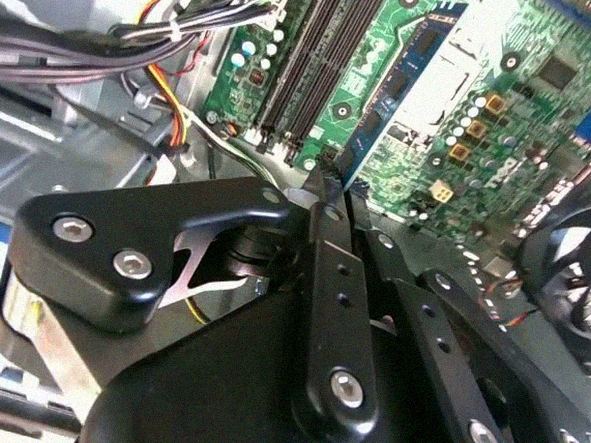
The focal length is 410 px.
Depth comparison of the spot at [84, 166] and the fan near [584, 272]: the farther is the fan near [584, 272].
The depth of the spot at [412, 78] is 6 in.
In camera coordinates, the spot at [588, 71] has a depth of 10 in.
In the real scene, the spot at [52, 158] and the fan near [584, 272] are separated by 10 in, point to point.
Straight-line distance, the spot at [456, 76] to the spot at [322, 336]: 9 in.
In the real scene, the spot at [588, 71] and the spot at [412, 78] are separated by 7 in, point to point.
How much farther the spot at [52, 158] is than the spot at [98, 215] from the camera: 4 in.
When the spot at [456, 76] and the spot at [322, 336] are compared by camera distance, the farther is the spot at [456, 76].
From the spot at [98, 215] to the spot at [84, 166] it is 5 in.
